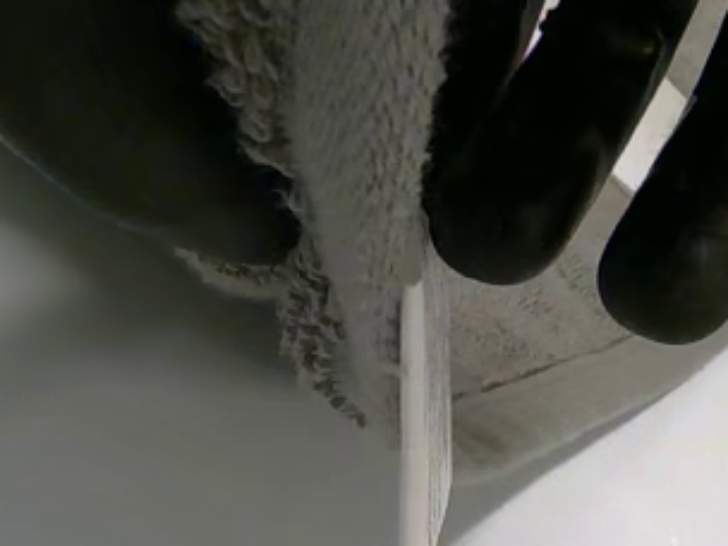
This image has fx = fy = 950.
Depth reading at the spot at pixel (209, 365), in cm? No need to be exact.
19

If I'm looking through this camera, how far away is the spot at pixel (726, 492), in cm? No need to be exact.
29

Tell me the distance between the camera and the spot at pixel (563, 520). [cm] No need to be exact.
23

